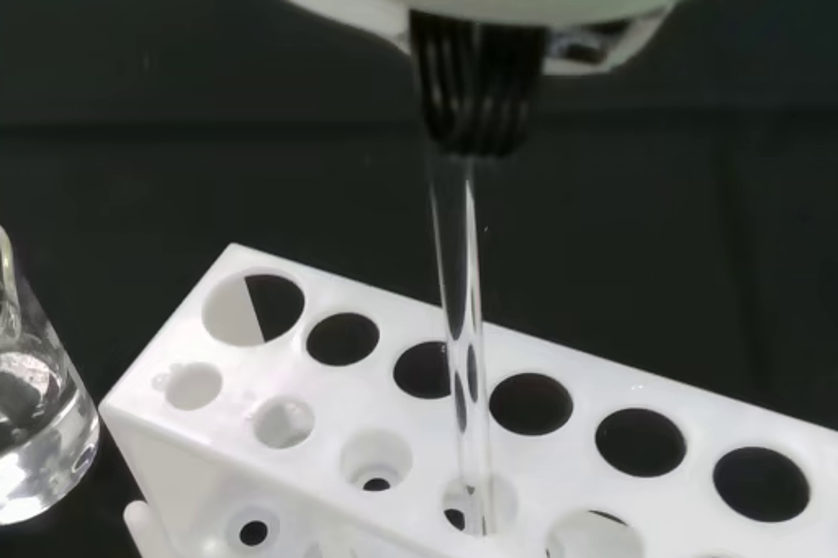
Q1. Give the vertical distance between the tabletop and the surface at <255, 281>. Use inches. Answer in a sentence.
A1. It's 3.3 inches up.

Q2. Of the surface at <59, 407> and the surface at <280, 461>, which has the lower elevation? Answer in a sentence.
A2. It's the surface at <59, 407>.

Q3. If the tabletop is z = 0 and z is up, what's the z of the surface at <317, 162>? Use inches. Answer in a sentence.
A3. It's 0.0 inches up.

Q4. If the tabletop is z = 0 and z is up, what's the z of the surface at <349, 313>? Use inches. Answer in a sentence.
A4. It's 3.4 inches up.

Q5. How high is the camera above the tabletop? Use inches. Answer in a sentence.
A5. The camera is at 12.2 inches.

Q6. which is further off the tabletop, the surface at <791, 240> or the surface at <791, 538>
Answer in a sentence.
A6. The surface at <791, 538> is higher.

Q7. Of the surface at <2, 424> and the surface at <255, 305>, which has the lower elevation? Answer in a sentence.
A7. It's the surface at <2, 424>.

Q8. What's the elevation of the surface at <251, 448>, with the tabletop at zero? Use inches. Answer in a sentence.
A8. Its height is 3.5 inches.

